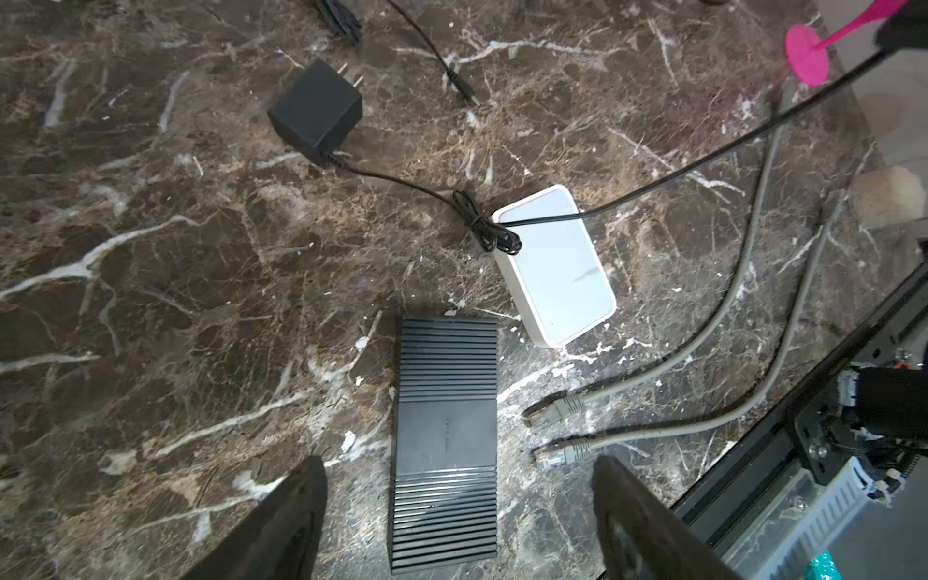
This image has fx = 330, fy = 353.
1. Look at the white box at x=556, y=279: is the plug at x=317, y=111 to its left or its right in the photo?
left
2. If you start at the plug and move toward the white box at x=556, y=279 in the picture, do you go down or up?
down
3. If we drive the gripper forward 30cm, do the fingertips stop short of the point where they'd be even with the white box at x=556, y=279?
No
